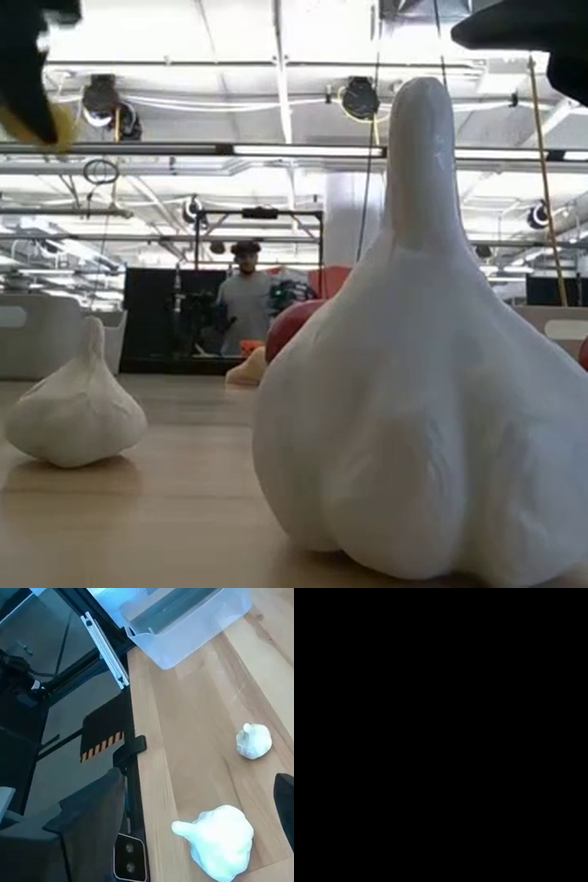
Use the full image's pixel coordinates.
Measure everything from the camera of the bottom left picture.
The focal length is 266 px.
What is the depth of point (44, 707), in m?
0.626
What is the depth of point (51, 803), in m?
1.970
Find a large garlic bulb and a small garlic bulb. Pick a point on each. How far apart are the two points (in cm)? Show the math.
Large garlic bulb: at (218, 836), depth ~ 20.2 cm
Small garlic bulb: at (252, 741), depth ~ 25.7 cm
Difference across the image ~ 8.3 cm
Depth difference = 25.7 - 20.2 = 5.5 cm
Total distance = sqrt(difference across the image**2 + depth difference**2) = sqrt(8.3**2 + 5.5**2) = 10.0 cm
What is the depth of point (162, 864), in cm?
26.5
